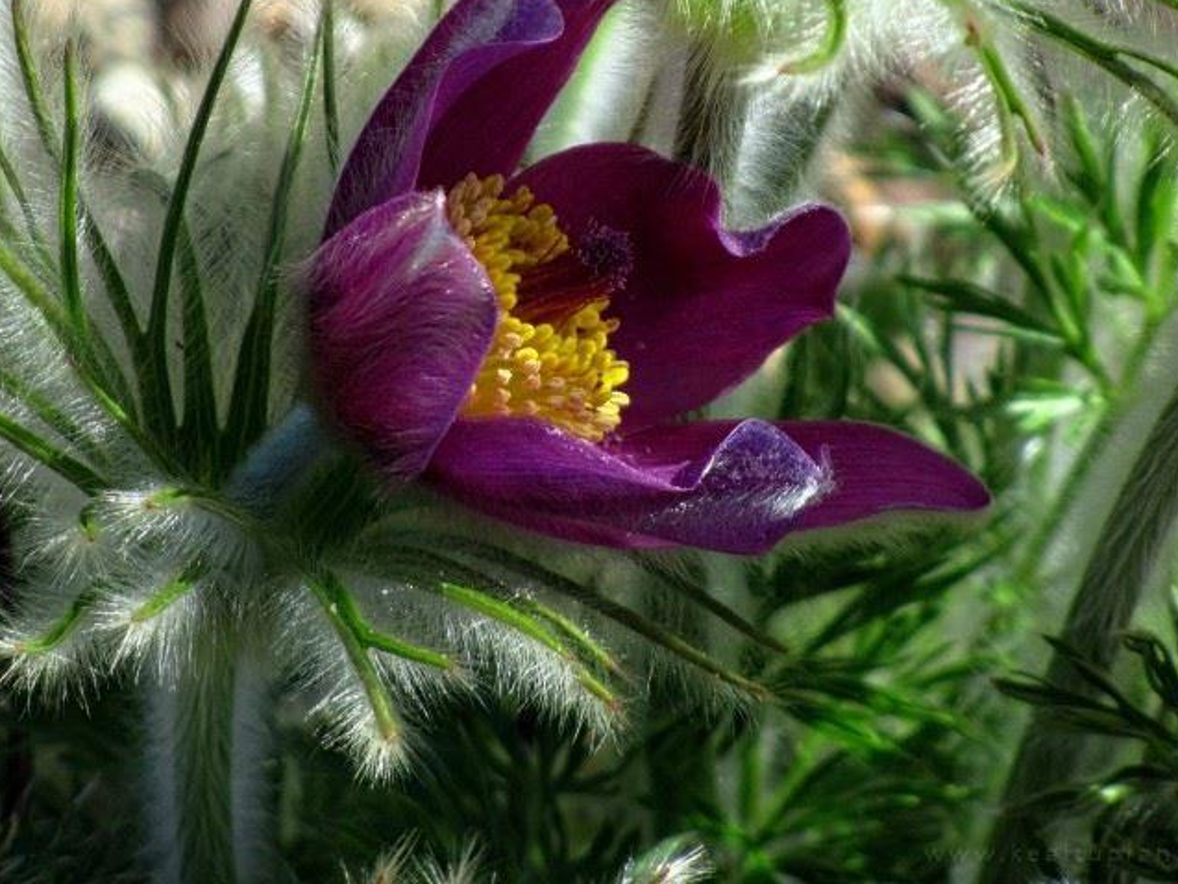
**how far away is the green leaf at 178,219 from the purple petal at 633,481
[1] 16 millimeters
[2] 36 millimeters**
[2] 36 millimeters

